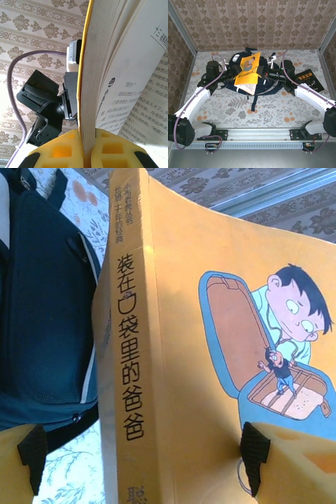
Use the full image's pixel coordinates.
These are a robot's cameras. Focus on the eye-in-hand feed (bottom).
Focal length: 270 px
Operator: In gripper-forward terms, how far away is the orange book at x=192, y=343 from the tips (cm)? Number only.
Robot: 1.5
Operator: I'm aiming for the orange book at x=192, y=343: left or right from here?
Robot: right
